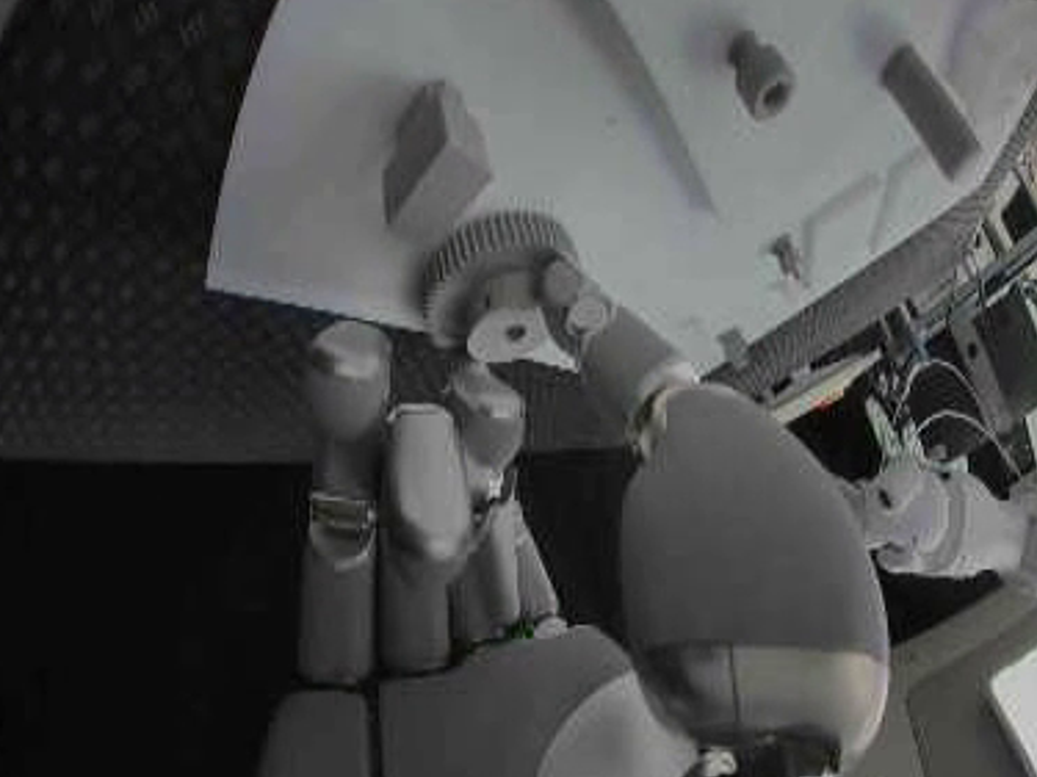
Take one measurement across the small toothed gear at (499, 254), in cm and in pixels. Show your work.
Physical size ≈ 4.8 cm
Opposite edges: (425, 311), (549, 217)
Apparent size = √((549 - 425)² + (311 - 217)²) = 156 px
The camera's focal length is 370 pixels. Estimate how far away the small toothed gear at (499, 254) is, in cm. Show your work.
Depth = focal length · physical size / apparent size = 370 · 4.8 / 156 = 11.4 cm
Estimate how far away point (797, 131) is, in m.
0.102
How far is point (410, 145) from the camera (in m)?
0.065
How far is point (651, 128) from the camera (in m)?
0.100
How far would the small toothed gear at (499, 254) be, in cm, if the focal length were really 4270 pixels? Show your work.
Depth = focal length · physical size / apparent size = 4270 · 4.8 / 156 = 131.4 cm
